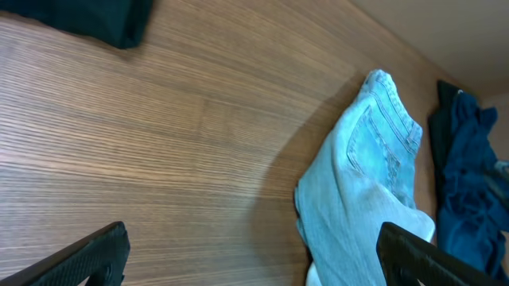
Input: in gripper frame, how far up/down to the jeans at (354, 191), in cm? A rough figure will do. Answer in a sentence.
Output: The up/down offset of the jeans at (354, 191) from the tool axis, in the gripper's own frame, is 10cm down.
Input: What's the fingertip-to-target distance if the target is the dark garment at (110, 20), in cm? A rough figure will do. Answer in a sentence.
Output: The fingertips are 22cm from the dark garment at (110, 20).
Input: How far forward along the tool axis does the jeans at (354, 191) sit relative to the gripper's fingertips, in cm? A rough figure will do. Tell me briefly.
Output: Approx. 17cm.
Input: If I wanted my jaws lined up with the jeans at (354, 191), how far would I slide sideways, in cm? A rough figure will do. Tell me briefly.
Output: Roughly 11cm to the right for the jeans at (354, 191).
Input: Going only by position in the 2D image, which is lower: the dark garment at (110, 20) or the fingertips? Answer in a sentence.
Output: The fingertips are lower in the 2D image.
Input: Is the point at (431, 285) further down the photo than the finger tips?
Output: Yes.
